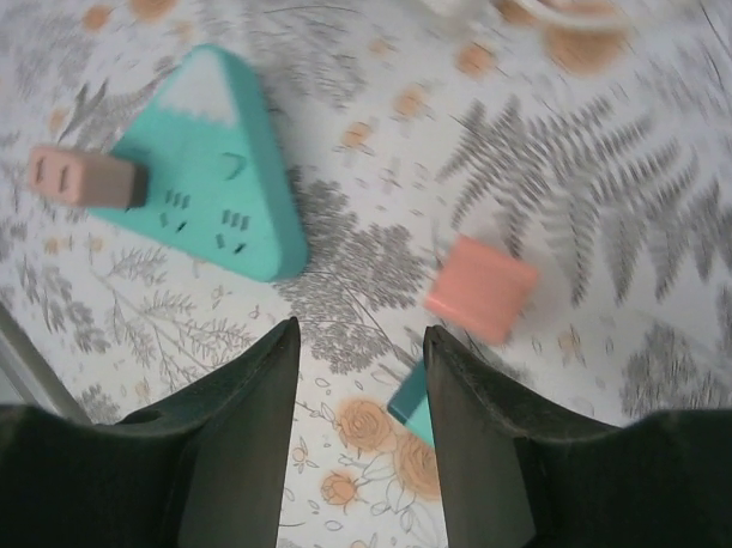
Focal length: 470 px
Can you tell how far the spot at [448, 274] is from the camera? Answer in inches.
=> 8.9 inches.
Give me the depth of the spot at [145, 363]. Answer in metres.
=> 0.308 metres.
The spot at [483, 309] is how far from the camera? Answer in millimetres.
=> 221 millimetres.
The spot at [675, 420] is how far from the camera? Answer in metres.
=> 0.035 metres.
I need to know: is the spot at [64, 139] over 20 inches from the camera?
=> No.
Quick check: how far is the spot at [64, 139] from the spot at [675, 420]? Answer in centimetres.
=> 41.6 centimetres.
